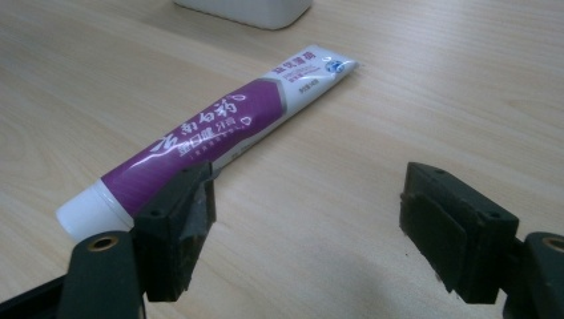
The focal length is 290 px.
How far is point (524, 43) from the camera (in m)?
0.220
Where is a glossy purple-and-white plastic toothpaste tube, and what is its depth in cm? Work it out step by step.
Position in the image: (216, 136)
Endpoints: (69, 233), (338, 54)
Span in the image = sqrt((338 - 69)^2 + (233 - 54)^2) = 323 px
Actual span ≈ 18.7 cm
Distance = focal length * actual span / span in the image = 290 * 18.7 / 323 = 16.8 cm
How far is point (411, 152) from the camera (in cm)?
17.0
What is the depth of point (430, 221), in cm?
8.0
